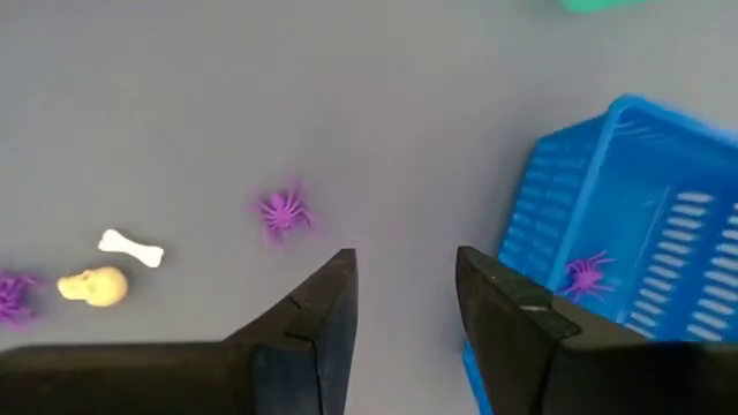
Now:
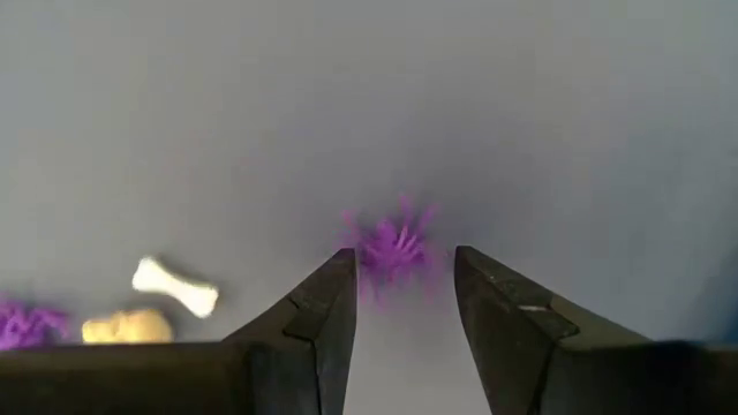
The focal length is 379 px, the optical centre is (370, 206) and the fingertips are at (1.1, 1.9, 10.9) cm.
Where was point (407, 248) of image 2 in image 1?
[291, 210]
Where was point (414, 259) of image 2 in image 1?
[295, 216]
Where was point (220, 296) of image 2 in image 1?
[165, 253]
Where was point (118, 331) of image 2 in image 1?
[88, 283]
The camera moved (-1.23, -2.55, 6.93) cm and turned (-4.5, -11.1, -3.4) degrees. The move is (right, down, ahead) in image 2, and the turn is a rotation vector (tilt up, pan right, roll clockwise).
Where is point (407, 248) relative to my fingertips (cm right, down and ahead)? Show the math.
In image 1: (291, 210)
Lens distortion: small
Corrected for the turn = (291, 210) rotated by (4.5, 11.1, 3.4) degrees = (366, 178)
Parallax in y = 178 - 248 = -70 px
Pixels from centre = 178 - 206 = -28 px
Depth = (focal length · move down - pixels from centre · move ahead) / parallax = (379 · (-2.55) - (-28) · 6.93) / (-70) = (-966.45 - (-194.04)) / (-70) = -772.41 / (-70) = 11.0 cm
Right of the camera = (x - centre x) · depth / focal length = (407 - 370) · 11.0 / 379 = 1.1 cm
Down from the camera = (y - centre y) · depth / focal length = (248 - 206) · 11.0 / 379 = 1.2 cm
From the fingertips = (right, down, depth) - fingertips = (1.1, 1.2, 11.0) - (1.1, 1.9, 10.9) = (0.0, -0.7, 0.1) cm
If I closed now, would that point be between the fingertips? yes
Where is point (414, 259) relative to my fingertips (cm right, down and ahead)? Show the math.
In image 1: (295, 216)
Lens distortion: small
Corrected for the turn = (295, 216) rotated by (4.5, 11.1, 3.4) degrees = (370, 184)
Parallax in y = 184 - 259 = -75 px
Pixels from centre = 184 - 206 = -22 px
Depth = (focal length · move down - pixels from centre · move ahead) / parallax = (379 · (-2.55) - (-22) · 6.93) / (-75) = (-966.45 - (-152.46)) / (-75) = -813.99 / (-75) = 10.9 cm
Right of the camera = (x - centre x) · depth / focal length = (414 - 370) · 10.9 / 379 = 1.3 cm
Down from the camera = (y - centre y) · depth / focal length = (259 - 206) · 10.9 / 379 = 1.5 cm
From the fingertips = (right, down, depth) - fingertips = (1.3, 1.5, 10.9) - (1.1, 1.9, 10.9) = (0.2, -0.4, 0.0) cm
If I closed now, would that point be between the fingertips? yes
